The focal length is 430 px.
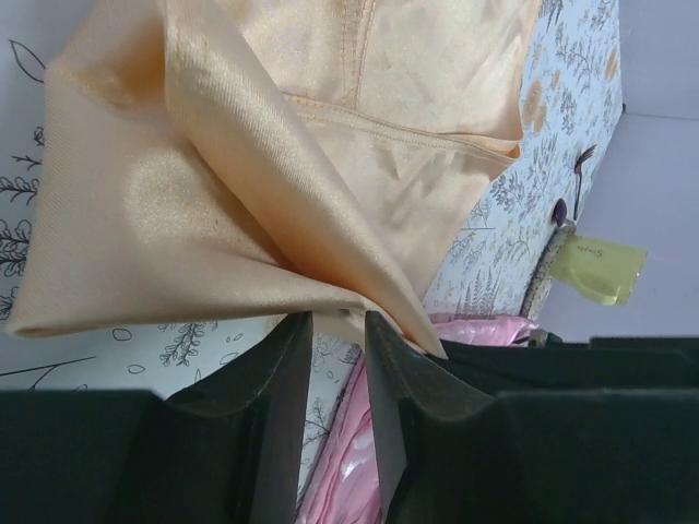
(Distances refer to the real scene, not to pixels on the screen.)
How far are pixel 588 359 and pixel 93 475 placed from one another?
0.192 m

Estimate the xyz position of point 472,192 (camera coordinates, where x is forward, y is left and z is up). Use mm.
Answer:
(293, -90, 50)

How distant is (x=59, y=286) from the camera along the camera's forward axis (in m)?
0.107

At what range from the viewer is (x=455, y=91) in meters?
0.243

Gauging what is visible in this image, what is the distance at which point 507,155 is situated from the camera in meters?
0.312

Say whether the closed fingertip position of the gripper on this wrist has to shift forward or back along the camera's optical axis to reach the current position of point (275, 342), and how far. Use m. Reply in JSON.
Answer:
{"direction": "back", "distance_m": 0.042}

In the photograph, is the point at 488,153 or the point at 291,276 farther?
the point at 488,153

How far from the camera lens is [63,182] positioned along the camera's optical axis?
10.0 centimetres

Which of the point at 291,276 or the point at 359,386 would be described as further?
the point at 359,386

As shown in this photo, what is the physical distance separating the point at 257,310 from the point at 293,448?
0.059m

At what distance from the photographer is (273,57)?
138 millimetres

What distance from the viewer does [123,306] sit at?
0.389 ft

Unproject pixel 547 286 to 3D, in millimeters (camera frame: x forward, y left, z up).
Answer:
(703, -341, -34)

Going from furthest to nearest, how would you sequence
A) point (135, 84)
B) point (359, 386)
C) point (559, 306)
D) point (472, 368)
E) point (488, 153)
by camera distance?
1. point (559, 306)
2. point (488, 153)
3. point (359, 386)
4. point (472, 368)
5. point (135, 84)

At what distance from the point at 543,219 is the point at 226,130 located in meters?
0.522

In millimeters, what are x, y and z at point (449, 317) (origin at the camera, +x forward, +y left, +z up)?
(380, -96, -45)

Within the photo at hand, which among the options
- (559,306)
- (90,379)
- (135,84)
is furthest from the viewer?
(559,306)

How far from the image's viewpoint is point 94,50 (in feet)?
0.322

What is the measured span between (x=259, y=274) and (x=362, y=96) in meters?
0.092

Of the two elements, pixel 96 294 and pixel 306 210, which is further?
pixel 306 210

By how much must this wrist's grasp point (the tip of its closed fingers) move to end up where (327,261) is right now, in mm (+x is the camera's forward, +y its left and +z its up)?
(4, 4, 20)

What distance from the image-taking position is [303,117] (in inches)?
6.23

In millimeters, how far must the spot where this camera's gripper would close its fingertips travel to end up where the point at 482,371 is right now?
84

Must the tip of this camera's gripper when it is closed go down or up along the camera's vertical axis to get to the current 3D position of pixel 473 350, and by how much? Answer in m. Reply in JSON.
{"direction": "down", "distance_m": 0.021}

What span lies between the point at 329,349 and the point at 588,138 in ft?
1.836

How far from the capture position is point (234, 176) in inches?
5.06

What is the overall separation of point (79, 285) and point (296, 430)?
67 millimetres
